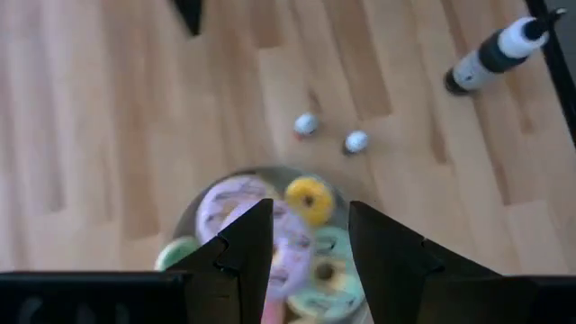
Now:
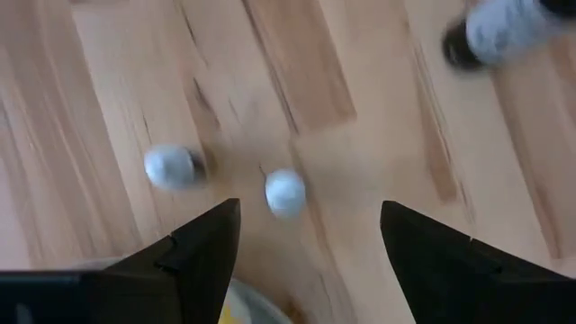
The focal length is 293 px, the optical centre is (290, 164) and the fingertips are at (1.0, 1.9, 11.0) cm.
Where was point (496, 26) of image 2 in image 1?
[466, 69]
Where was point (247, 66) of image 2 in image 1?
[337, 83]
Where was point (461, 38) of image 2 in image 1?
[451, 75]
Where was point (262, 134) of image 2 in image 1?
[343, 118]
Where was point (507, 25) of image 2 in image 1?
[470, 70]
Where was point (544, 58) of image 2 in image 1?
[505, 89]
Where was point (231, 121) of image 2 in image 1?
[329, 111]
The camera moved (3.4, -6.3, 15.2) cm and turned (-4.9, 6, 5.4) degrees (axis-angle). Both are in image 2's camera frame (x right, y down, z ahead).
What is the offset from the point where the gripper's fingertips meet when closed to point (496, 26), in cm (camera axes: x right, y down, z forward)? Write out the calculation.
Same point in image 1: (466, 69)
Lens distortion: small
Corrected for the turn = (466, 69) rotated by (4.9, -6, -5.4) degrees = (421, 32)
Shift in x = 421 − 496 = -75 px
Pixels from centre = 421 − 290 = 131 px
Depth = (focal length × move right − pixels from centre × move ahead) / shift = (293 × 3.4 − 131 × 15.2) / (-75) = (996.2 − 1991.2) / (-75) = -995 / (-75) = 13.3 cm
Right of the camera ≈ 9.5 cm
Down from the camera ≈ -6.4 cm
Offset = (right, down, depth) − fingertips = (9.5, -6.4, 13.3) − (1.0, 1.9, 11.0) = (8.5, -8.3, 2.3) cm
Would closing now pinch that exact spot? no
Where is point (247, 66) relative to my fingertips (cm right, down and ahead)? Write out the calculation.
Same point in image 1: (337, 83)
Lens distortion: small
Corrected for the turn = (337, 83) rotated by (4.9, -6, -5.4) degrees = (298, 54)
Shift in x = 298 − 247 = 51 px
Pixels from centre = 298 − 290 = 8 px
Depth = (focal length × move right − pixels from centre × move ahead) / shift = (293 × 3.4 − 8 × 15.2) / 51 = (996.2 − 121.6) / 51 = 874.6 / 51 = 17.1 cm
Right of the camera = (x − centre x) × depth / focal length = (247 − 290) × 17.1 / 293 = -2.5 cm
Down from the camera = (y − centre y) × depth / focal length = (66 − 164) × 17.1 / 293 = -5.7 cm
Offset = (right, down, depth) − fingertips = (-2.5, -5.7, 17.1) − (1.0, 1.9, 11.0) = (-3.5, -7.6, 6.1) cm
Would closing now pinch that exact spot? no
